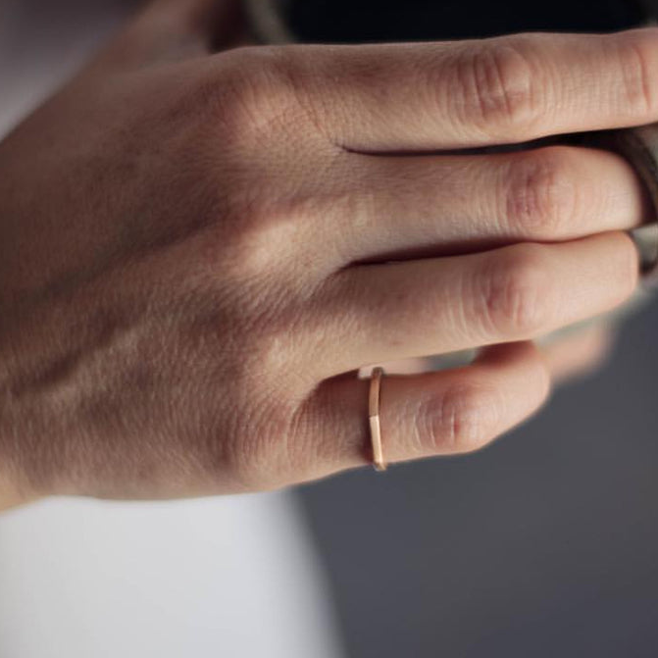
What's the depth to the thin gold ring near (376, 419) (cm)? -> Approximately 26.4 cm
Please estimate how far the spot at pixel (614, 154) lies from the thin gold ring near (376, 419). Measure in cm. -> Approximately 6.1 cm
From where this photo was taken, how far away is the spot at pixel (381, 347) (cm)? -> Approximately 26.2 cm
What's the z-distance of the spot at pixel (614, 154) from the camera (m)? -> Approximately 0.269 m
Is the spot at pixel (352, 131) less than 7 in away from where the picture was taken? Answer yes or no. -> No
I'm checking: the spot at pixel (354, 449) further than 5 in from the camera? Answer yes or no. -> Yes
